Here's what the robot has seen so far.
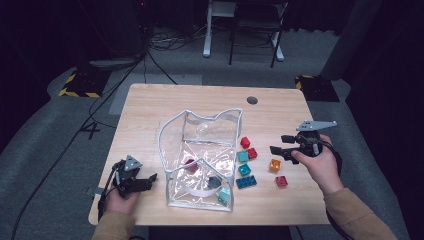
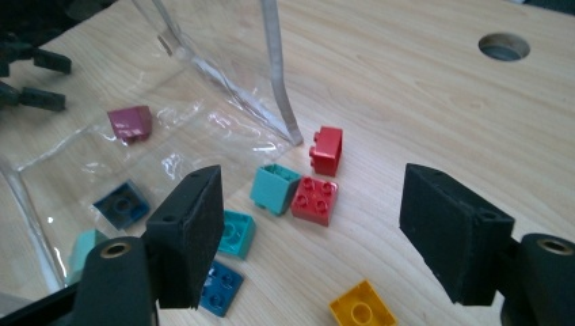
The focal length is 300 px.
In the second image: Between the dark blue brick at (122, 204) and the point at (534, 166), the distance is 35.1 cm.
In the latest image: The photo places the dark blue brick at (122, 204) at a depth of 25.3 cm.
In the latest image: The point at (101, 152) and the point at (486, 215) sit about 35.6 cm from each other.
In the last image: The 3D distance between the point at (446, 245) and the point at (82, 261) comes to 24.8 cm.
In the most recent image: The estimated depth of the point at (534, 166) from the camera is 24.5 cm.
